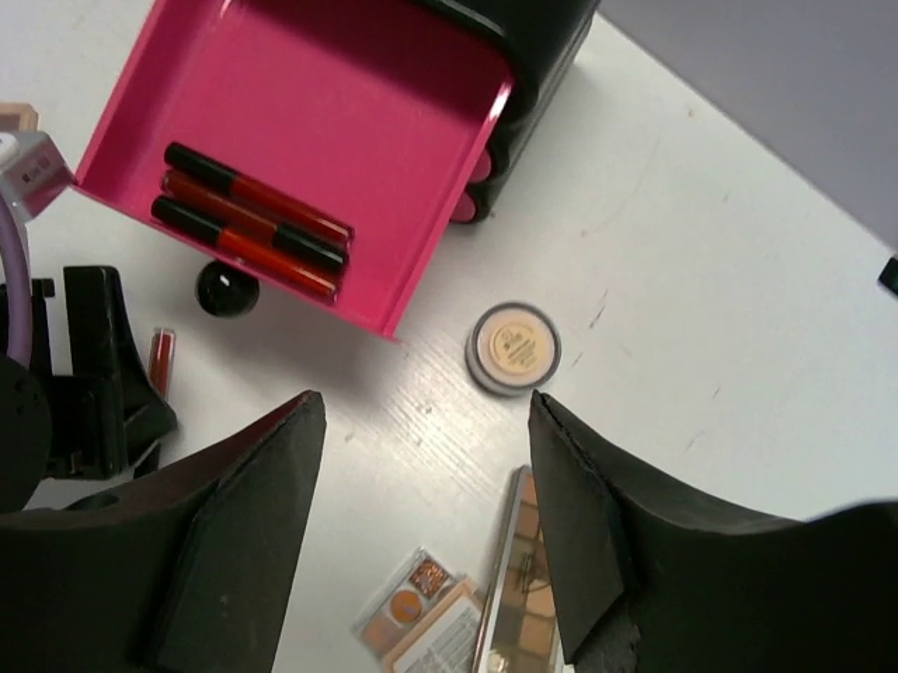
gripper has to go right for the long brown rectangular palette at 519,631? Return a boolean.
true
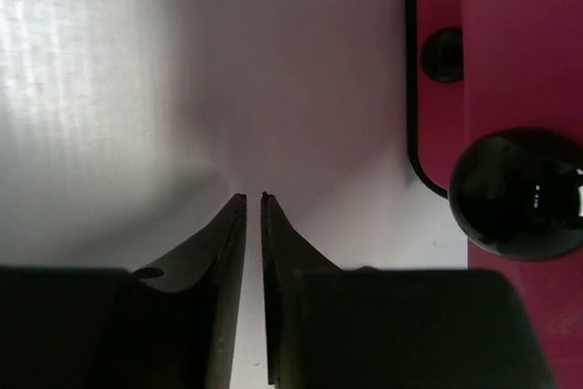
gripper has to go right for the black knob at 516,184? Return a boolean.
true
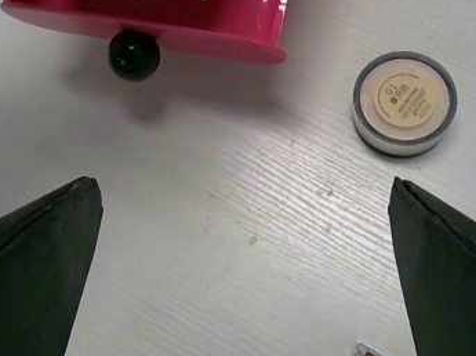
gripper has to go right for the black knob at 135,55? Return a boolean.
false
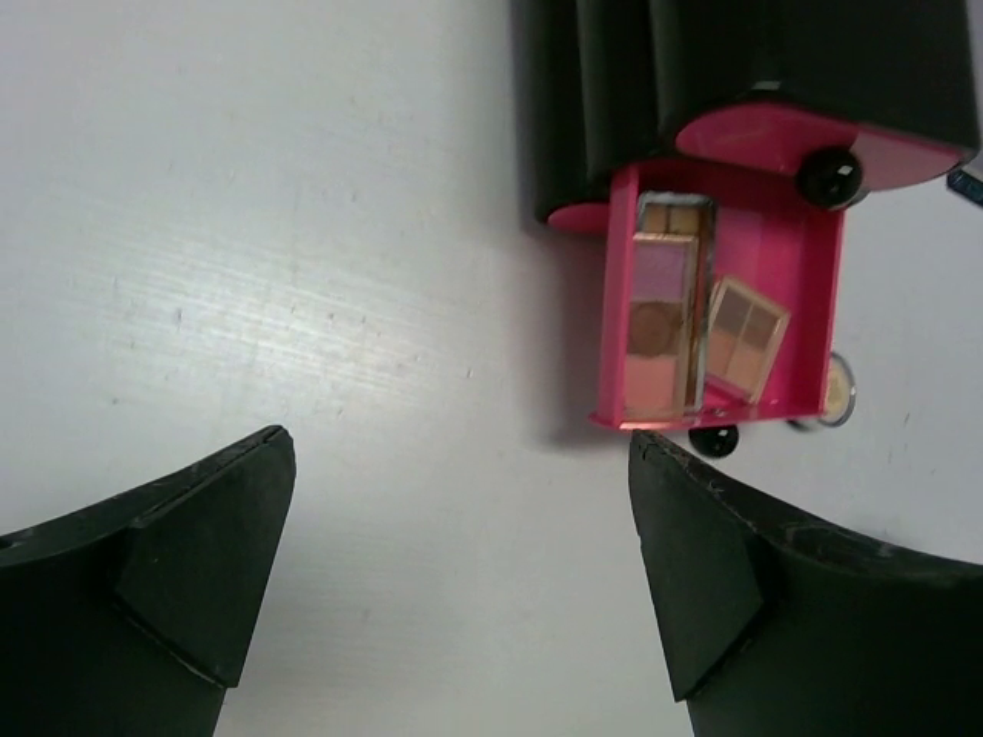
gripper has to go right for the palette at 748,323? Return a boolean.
true
